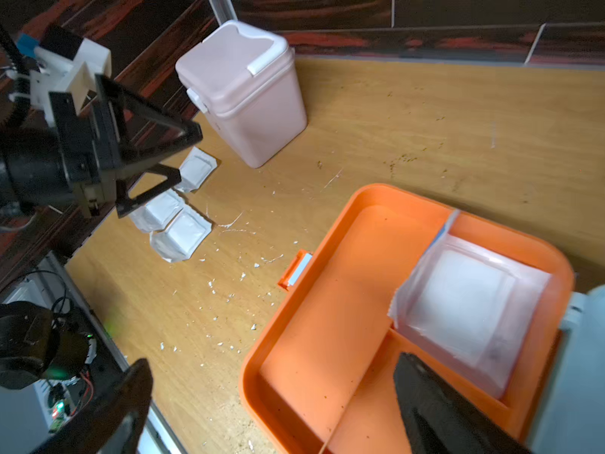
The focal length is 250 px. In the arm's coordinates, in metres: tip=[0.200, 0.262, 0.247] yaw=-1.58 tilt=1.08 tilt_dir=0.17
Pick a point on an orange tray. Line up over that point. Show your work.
Orange tray: pixel (317, 382)
Where the gripper would land: (328, 390)
Offset right in the picture ≈ -0.008 m
Offset up in the picture ≈ 0.005 m
Picture right, in the arm's axes = (cos(yaw), sin(yaw)) = (cos(-1.58), sin(-1.58)) = (-0.009, -1.000)
Picture up, in the arm's axes = (-sin(yaw), cos(yaw)) = (1.000, -0.009)
Move = offset right × picture right + offset up × picture up = -0.008 × (-0.009, -1.000) + 0.005 × (1.000, -0.009) = (0.005, 0.008) m
Target = tip + move = (0.200, 0.262) + (0.005, 0.008) = (0.205, 0.270) m
Length of the move = √(0.005² + 0.008²) = 0.009 m
Lined up before moving (within 0.02 m)? 0.009 < 0.02, so yes
